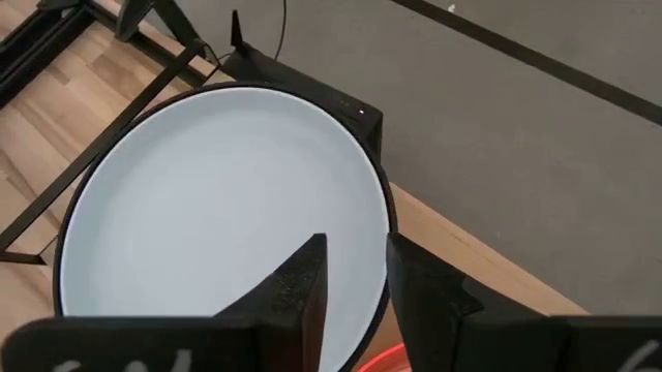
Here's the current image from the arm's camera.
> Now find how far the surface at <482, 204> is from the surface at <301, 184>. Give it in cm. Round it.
118
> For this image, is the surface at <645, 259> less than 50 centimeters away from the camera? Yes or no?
No
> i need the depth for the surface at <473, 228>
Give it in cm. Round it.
122
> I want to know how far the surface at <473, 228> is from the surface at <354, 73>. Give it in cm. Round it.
81
